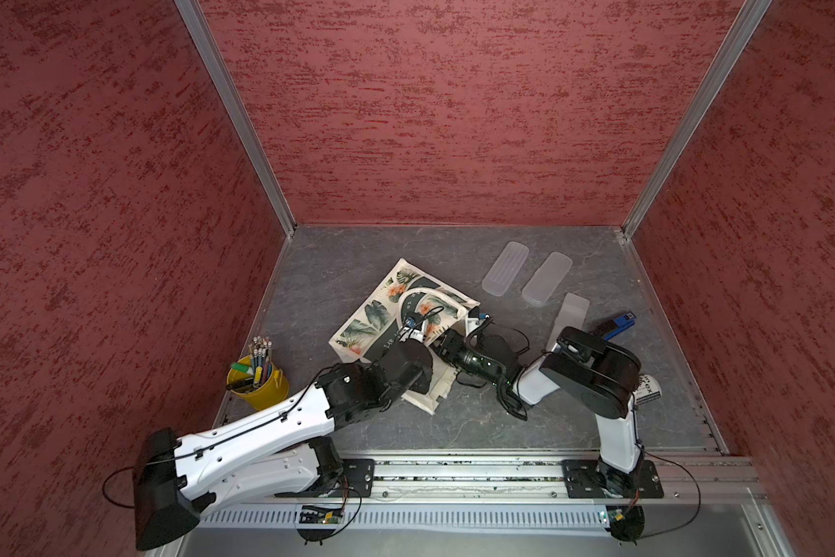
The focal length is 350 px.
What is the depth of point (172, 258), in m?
0.731
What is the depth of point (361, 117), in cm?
94.9
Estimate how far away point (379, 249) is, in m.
1.183
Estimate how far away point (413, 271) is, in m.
0.949
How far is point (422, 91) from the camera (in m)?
0.891
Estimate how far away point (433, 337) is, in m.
0.756
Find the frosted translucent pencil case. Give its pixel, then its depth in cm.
(542, 285), 107.6 cm
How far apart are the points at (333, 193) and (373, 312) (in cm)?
48.0
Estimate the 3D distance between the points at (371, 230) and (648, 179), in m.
0.905
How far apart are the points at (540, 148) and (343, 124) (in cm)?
55.9
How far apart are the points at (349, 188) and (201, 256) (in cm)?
47.1
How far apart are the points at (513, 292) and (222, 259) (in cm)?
79.4
